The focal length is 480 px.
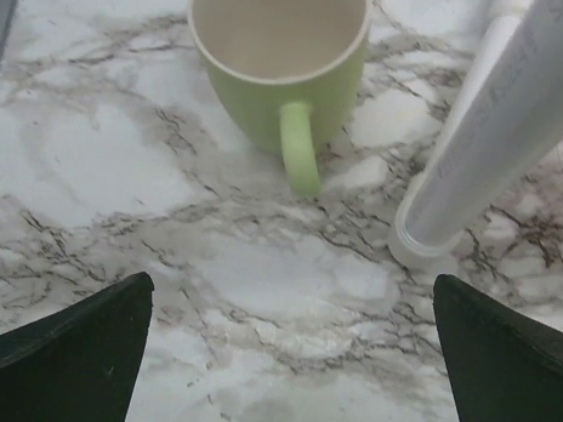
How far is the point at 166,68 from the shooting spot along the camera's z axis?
12.84 inches

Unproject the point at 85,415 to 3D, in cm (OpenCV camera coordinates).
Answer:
(-4.4, 4.6, 10.8)

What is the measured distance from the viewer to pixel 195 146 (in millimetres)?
307

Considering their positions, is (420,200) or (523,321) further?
(420,200)

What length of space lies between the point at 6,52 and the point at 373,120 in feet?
0.84

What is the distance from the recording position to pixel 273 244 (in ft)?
0.93

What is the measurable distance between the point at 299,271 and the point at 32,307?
0.16 meters

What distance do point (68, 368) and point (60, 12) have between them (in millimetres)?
321

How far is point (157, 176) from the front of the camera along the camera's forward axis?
0.991 feet

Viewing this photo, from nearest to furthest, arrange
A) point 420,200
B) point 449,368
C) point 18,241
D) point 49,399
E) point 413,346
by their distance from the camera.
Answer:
point 49,399 → point 449,368 → point 420,200 → point 413,346 → point 18,241

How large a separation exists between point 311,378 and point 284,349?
0.070ft

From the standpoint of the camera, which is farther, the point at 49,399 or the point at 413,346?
the point at 413,346

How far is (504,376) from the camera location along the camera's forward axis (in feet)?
0.30

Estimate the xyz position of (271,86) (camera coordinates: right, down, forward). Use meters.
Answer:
(-0.004, -0.051, 0.199)

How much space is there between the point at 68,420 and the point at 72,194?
8.90 inches

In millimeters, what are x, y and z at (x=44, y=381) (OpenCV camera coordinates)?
(-45, 33, 92)

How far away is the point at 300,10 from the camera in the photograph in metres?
0.25

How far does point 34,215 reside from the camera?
0.988ft

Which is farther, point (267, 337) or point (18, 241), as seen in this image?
point (18, 241)

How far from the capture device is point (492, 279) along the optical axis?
10.38 inches

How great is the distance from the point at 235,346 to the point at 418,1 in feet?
0.85

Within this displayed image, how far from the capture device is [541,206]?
27.4 centimetres

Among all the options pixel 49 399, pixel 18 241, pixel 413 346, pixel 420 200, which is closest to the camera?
pixel 49 399
